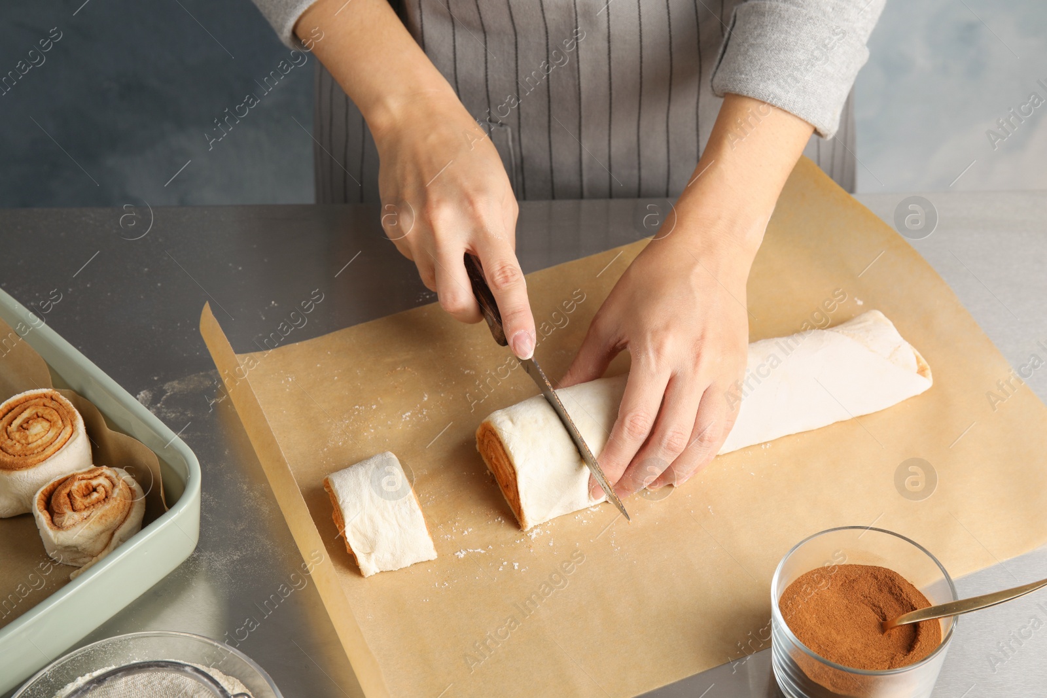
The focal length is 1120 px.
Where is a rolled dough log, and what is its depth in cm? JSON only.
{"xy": [762, 417], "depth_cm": 79.3}
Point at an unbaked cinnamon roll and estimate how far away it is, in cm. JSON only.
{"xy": [88, 515], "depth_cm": 67.4}
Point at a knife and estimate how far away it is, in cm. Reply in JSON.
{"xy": [536, 376], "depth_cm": 77.2}
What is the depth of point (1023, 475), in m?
0.782
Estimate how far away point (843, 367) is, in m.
0.823
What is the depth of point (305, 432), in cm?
80.5
